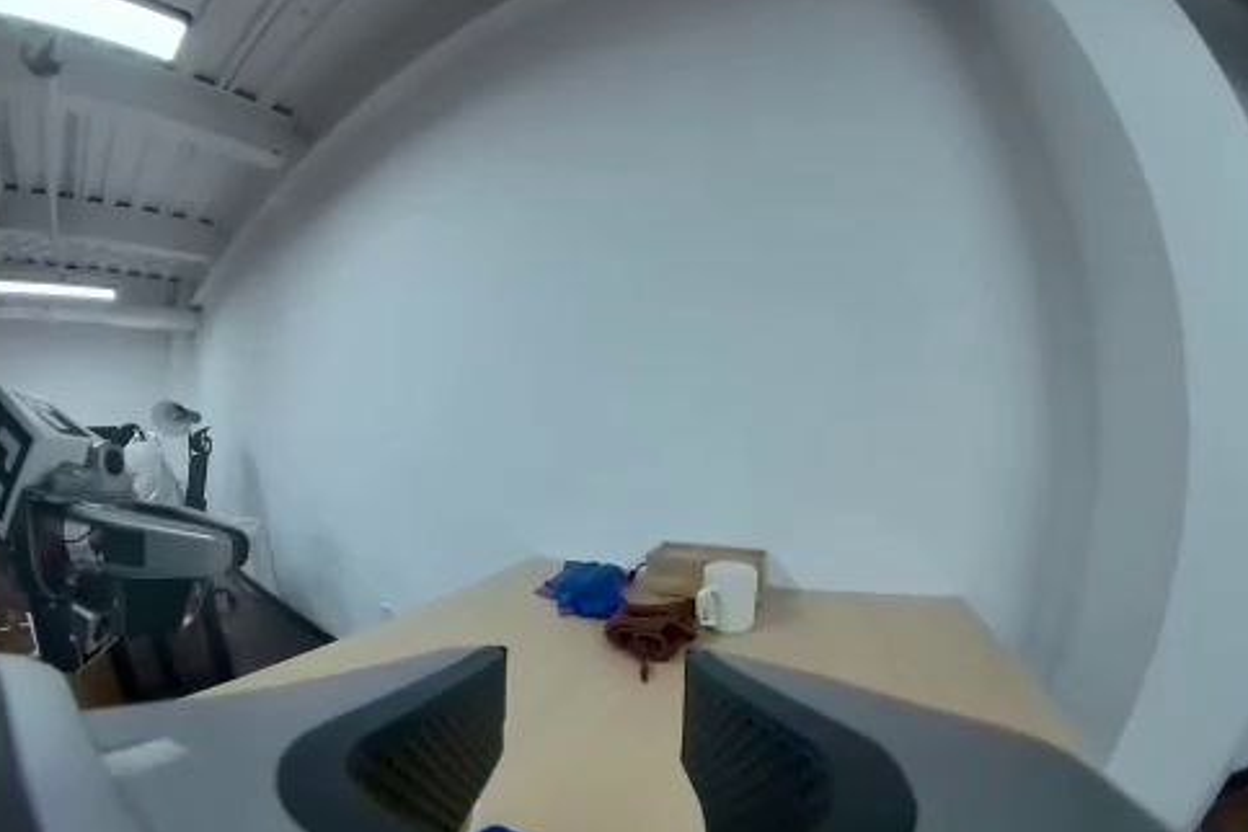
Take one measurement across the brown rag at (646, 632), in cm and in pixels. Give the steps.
Actual size ≈ 11.4 cm
Opposite edges: (625, 652), (683, 600)
Apparent size = √((683 - 625)² + (652 - 600)²) = 78 px
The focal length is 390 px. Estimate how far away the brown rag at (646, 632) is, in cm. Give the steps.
Depth = focal length × actual size / apparent size = 390 × 11.4 / 78 = 57.0 cm
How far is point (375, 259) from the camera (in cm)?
129.1
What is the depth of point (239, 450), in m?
2.332
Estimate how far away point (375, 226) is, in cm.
128.2
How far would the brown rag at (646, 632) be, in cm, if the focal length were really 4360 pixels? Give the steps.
Depth = focal length × actual size / apparent size = 4360 × 11.4 / 78 = 637.2 cm
